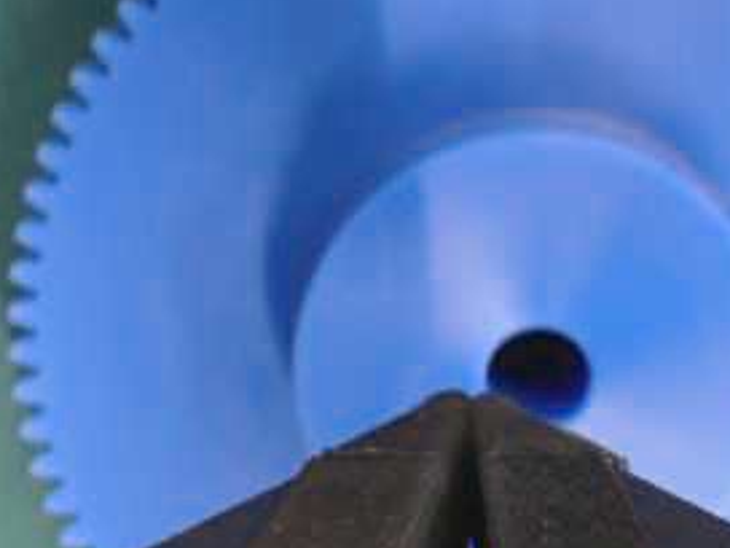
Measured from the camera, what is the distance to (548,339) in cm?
20.6

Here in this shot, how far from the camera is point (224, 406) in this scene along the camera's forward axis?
0.21m

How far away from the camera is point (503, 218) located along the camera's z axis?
0.636ft

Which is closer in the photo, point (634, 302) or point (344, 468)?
point (344, 468)

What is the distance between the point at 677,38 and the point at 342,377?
0.182 ft

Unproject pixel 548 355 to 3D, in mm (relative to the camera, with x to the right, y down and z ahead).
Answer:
(22, 10, 205)

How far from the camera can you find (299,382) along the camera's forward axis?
0.20 m

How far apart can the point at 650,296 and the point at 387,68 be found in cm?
4.0

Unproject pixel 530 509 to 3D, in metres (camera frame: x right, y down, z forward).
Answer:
(0.012, 0.017, 0.124)

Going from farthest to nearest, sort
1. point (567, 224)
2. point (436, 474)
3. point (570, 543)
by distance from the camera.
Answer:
point (567, 224)
point (436, 474)
point (570, 543)

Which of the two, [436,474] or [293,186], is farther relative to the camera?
[293,186]

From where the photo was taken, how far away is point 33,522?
227 millimetres

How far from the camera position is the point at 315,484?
13.0 centimetres

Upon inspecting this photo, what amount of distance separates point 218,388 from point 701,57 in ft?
0.23

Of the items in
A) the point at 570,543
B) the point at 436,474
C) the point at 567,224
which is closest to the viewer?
the point at 570,543

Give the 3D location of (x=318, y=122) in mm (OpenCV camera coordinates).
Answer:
(-5, -18, 201)

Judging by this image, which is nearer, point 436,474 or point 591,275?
point 436,474

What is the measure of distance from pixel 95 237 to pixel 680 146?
0.230ft

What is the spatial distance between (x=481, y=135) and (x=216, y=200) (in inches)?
1.30

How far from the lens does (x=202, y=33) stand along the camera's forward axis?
0.659 ft

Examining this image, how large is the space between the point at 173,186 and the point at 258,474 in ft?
0.12

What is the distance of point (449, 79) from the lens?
0.20 metres

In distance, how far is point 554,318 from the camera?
19.6 cm
